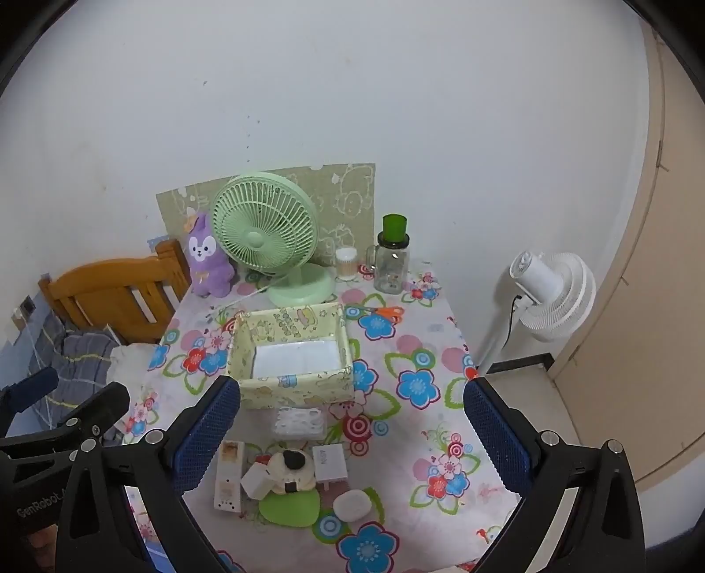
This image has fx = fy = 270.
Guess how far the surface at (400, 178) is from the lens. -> Approx. 61.3 cm.
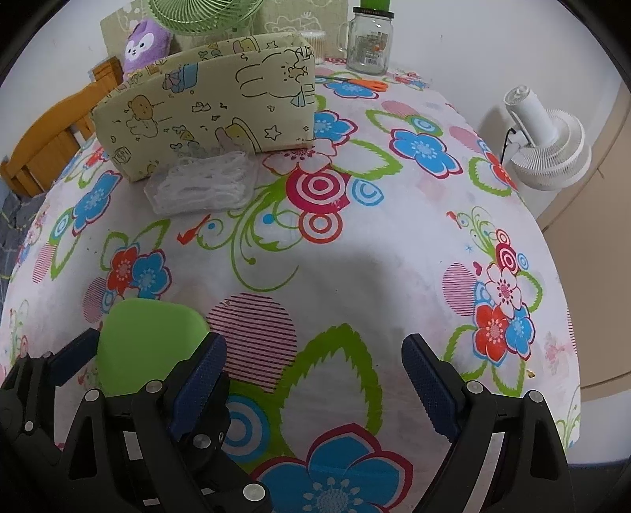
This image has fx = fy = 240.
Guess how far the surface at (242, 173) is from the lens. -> Approx. 16.2 cm.
